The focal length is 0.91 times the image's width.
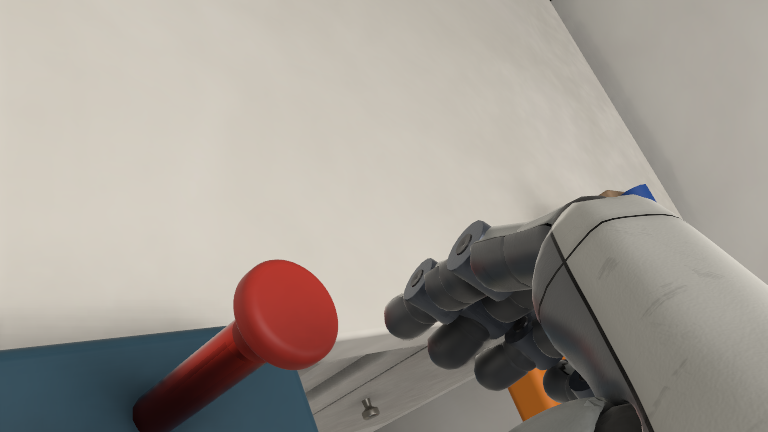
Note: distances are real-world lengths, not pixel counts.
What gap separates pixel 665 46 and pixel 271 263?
1187 mm

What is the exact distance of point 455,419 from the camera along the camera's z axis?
5.035 feet

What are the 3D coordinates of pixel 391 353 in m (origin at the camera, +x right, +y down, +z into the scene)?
(0.009, 0.164, 0.839)

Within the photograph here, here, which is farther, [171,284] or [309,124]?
[309,124]

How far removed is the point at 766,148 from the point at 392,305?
1.126m

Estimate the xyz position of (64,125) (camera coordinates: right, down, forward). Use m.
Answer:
(-0.192, -0.054, 0.423)

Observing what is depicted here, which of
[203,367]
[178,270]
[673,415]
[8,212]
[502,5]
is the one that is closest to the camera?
[673,415]

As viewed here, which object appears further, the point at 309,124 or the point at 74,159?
the point at 309,124

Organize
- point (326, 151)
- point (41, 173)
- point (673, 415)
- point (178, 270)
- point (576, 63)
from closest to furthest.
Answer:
point (673, 415), point (41, 173), point (178, 270), point (326, 151), point (576, 63)

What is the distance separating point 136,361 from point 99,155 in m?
0.168

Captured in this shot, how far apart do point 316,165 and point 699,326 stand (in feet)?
1.610

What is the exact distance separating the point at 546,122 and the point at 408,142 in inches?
14.12

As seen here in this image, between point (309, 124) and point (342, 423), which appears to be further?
point (342, 423)

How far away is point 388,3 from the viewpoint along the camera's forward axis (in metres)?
0.837

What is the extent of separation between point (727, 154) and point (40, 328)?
113.0cm

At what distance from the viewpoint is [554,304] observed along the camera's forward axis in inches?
4.80

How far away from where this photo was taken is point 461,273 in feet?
0.594

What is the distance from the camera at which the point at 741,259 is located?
1.163 metres

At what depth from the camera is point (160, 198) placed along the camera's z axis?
17.45 inches

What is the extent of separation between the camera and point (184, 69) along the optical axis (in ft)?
1.721

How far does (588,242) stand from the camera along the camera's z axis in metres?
0.123

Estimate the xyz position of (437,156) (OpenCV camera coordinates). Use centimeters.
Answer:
(5.4, -6.1, 71.7)

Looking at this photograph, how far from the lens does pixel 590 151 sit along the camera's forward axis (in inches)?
41.03
